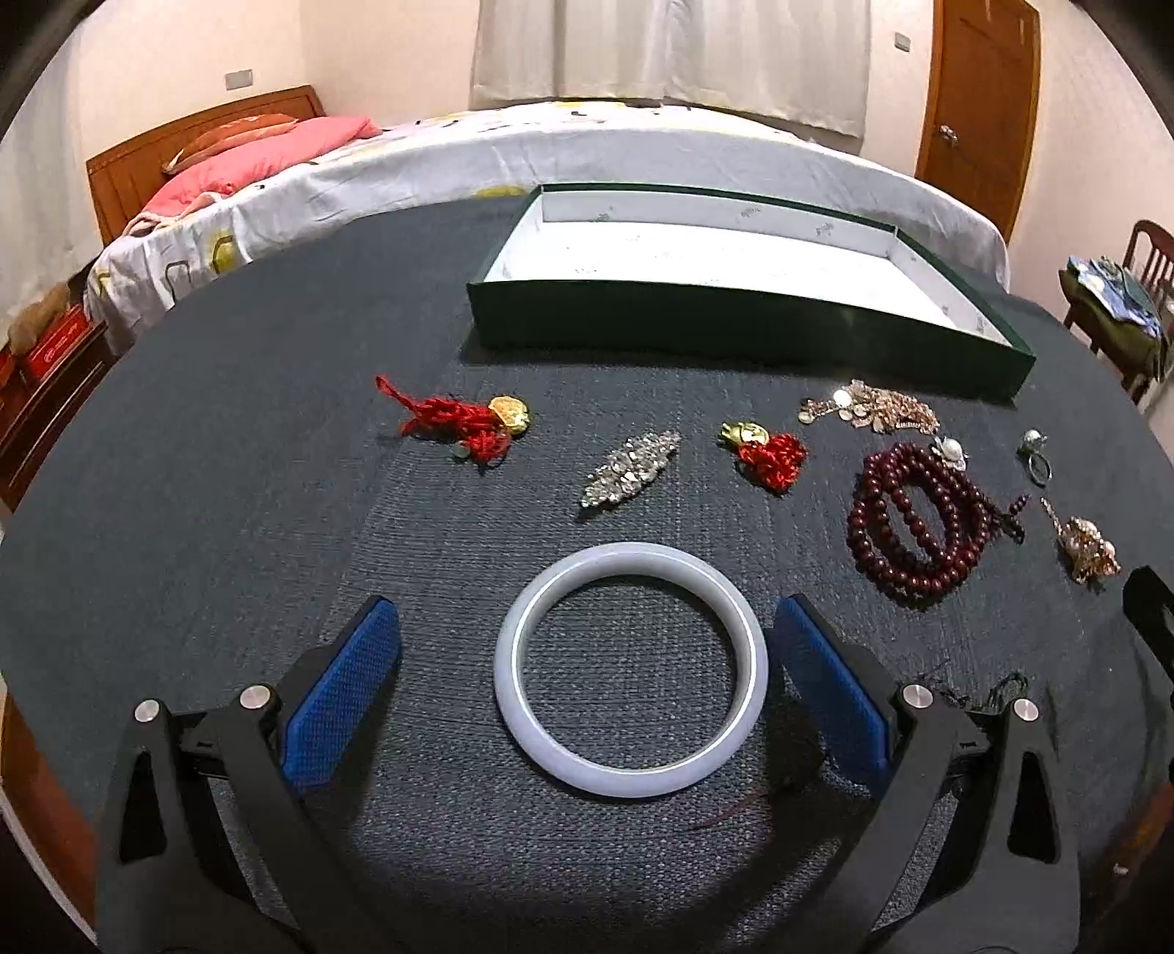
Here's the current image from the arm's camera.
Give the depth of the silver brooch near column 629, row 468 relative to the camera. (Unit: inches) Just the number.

5.8

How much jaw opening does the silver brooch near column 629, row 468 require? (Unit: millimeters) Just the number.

16

